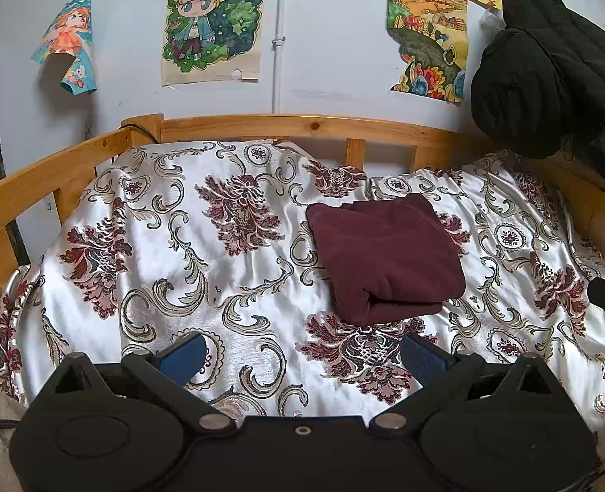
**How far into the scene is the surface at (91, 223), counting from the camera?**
Roughly 34.3 centimetres from the viewpoint.

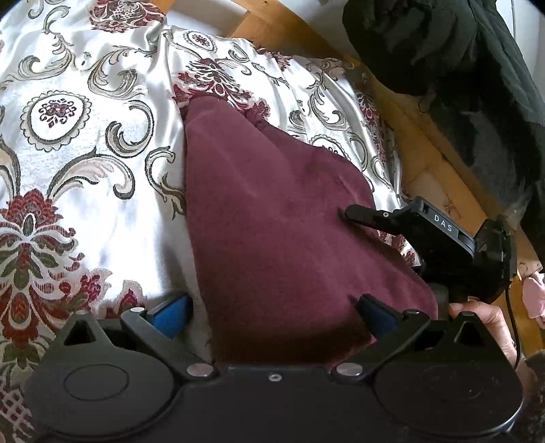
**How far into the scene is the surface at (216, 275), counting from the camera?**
Roughly 14.4 centimetres from the viewpoint.

